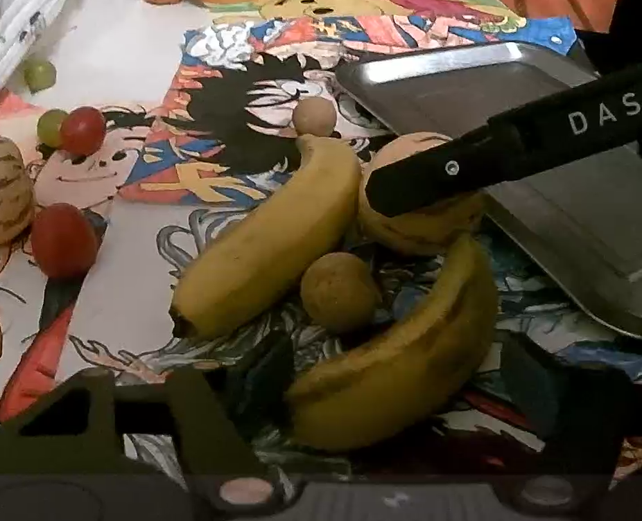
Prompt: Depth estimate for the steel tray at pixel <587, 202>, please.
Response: 253 millimeters

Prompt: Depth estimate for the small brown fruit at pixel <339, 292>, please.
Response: 177 millimeters

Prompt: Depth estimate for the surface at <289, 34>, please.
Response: 415 millimeters

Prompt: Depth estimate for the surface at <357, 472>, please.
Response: 143 millimeters

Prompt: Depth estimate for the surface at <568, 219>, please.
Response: 242 millimeters

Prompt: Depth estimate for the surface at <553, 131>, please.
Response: 127 millimeters

